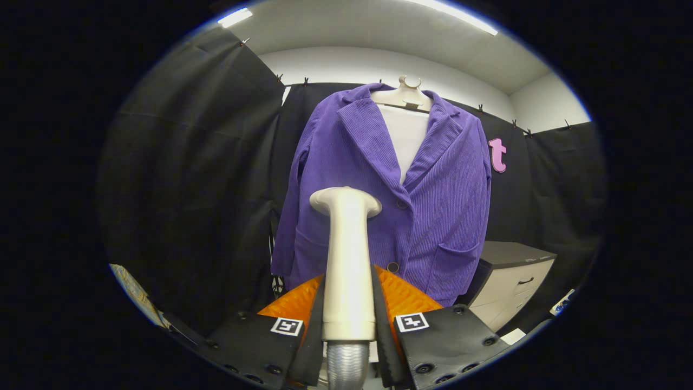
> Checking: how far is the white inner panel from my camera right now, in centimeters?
32 centimeters.
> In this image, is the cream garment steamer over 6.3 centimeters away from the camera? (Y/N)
Y.
